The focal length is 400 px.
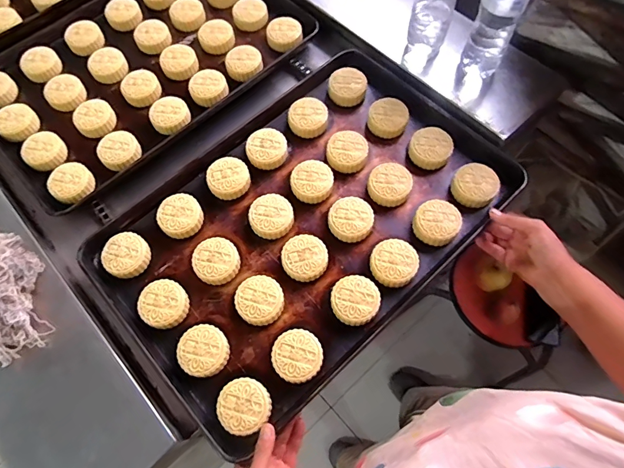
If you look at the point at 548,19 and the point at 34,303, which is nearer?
the point at 34,303

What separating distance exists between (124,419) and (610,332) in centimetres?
59.7

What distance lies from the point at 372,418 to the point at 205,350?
3.130ft

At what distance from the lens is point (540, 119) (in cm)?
89.4

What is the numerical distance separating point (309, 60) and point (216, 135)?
0.773ft

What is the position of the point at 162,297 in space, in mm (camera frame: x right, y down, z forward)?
(-211, 90, 562)

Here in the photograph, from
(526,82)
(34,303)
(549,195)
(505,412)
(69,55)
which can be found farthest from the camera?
(549,195)

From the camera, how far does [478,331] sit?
0.99 m

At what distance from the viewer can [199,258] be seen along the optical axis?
0.59m

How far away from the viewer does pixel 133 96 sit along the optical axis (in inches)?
28.83

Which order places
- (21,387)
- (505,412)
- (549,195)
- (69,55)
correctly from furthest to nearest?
1. (549,195)
2. (69,55)
3. (21,387)
4. (505,412)

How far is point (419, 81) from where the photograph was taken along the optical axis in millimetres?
692

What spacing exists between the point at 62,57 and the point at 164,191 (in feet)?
1.31

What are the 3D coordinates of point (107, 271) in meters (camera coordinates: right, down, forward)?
(-0.304, 0.056, 0.590)

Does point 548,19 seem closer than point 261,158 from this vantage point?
No

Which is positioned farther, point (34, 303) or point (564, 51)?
point (564, 51)

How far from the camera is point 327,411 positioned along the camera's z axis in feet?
4.29

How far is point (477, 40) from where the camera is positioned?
0.66 metres

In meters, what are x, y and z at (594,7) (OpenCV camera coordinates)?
(0.470, -0.377, 0.703)

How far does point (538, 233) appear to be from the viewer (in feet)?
1.78

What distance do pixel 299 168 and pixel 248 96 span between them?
9.24 inches

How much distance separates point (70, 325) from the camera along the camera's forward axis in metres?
0.55

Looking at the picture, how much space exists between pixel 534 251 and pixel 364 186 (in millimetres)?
261
